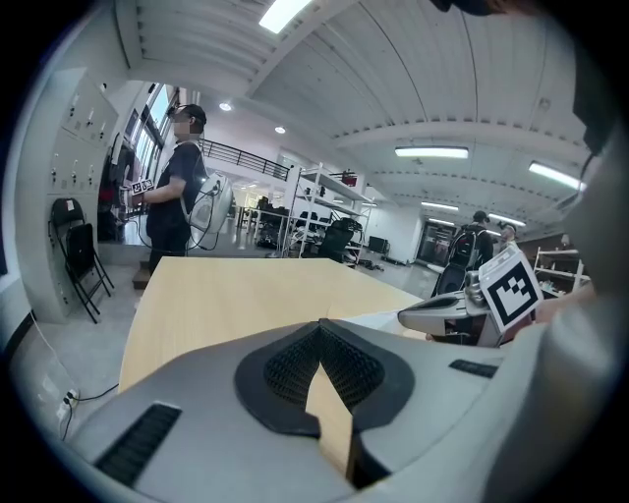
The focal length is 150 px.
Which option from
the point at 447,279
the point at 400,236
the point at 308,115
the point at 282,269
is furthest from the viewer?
the point at 400,236

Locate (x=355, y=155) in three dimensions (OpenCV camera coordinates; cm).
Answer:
(93.6, -227.4, 310.5)

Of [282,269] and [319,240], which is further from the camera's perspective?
[319,240]

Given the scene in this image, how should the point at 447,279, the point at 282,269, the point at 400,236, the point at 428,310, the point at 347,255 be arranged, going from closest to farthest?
the point at 428,310 < the point at 282,269 < the point at 447,279 < the point at 347,255 < the point at 400,236

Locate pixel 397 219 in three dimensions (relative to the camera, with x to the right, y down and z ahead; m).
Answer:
(3.241, -1.261, 5.386)

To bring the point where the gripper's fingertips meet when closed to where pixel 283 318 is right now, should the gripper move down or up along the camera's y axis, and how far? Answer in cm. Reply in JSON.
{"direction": "down", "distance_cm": 11.7}

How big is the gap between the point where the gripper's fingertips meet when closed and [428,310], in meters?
0.161

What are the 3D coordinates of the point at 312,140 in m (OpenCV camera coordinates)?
(-0.073, -2.158, 2.505)

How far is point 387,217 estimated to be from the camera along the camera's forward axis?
5.567m

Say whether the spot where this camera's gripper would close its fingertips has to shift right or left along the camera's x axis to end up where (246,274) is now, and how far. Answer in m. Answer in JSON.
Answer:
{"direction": "left", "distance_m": 0.273}

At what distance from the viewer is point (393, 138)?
6.065ft

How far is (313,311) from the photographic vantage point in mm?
410

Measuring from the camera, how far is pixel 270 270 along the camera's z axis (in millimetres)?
634

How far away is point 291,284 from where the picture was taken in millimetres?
555

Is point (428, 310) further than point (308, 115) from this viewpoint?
No

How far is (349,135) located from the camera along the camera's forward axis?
2343 millimetres

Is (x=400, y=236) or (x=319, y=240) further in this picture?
(x=400, y=236)

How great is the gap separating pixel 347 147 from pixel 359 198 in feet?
3.943

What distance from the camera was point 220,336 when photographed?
0.773 ft

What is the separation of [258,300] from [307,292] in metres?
0.180

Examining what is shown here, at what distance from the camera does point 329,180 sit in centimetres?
246.9

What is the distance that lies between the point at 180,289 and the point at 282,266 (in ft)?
1.479

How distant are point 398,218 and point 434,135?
4260 millimetres

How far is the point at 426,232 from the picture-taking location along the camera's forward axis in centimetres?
537.8

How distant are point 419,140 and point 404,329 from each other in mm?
2995

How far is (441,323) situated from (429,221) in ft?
23.014

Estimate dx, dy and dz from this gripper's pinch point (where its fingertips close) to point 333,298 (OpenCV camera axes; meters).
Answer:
(0.057, 0.118, 0.413)
